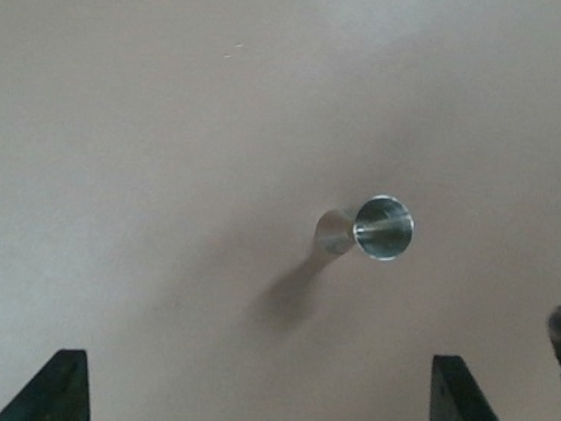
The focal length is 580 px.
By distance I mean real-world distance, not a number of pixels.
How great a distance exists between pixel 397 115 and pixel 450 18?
0.12m

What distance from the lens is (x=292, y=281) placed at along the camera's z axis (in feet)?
1.79

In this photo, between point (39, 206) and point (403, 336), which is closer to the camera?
point (39, 206)

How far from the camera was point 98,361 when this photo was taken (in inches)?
19.95

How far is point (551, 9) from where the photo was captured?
0.62 metres

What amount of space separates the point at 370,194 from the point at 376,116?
0.08 metres

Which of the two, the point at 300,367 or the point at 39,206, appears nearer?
the point at 39,206

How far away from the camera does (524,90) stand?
0.61 meters

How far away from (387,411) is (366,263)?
0.452 ft

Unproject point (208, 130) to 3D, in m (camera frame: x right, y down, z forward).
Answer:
(-0.066, -0.074, 0.535)

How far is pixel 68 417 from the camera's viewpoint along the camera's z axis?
145 millimetres

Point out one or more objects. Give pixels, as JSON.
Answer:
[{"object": "jigger", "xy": [370, 230]}]

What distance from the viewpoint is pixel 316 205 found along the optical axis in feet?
1.81

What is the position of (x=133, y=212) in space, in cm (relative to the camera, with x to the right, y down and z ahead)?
(-12.9, 0.1, 51.8)

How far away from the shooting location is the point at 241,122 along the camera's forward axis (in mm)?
542

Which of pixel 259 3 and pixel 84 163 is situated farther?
pixel 259 3

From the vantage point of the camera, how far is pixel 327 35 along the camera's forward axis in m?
0.56

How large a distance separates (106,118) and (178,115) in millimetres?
63
